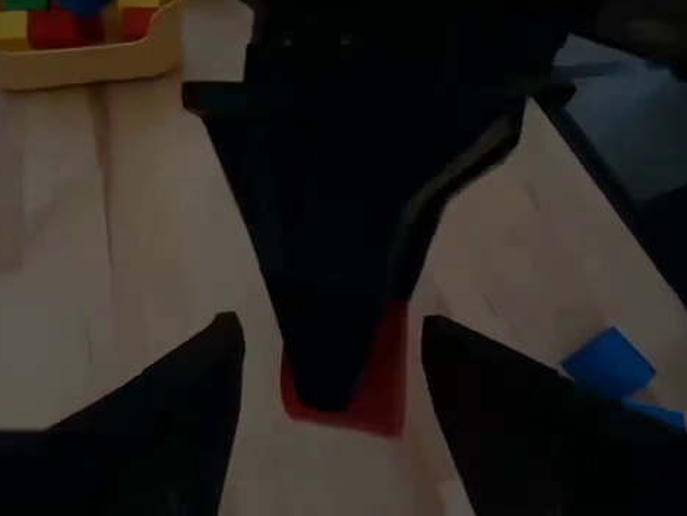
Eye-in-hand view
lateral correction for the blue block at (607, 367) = Right
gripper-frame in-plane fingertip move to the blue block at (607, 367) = Right: 15.0 cm, then down: 8.1 cm
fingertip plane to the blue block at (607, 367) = 11.3 cm
